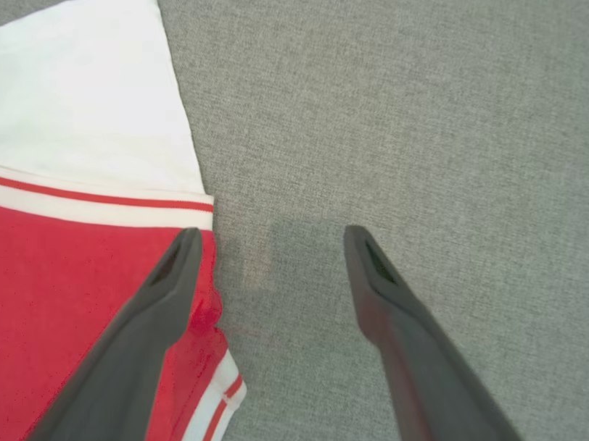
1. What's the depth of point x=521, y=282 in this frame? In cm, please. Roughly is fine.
19
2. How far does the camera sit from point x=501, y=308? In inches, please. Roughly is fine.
7
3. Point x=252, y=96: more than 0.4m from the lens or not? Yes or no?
No
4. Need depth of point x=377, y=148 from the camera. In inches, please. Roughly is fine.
7
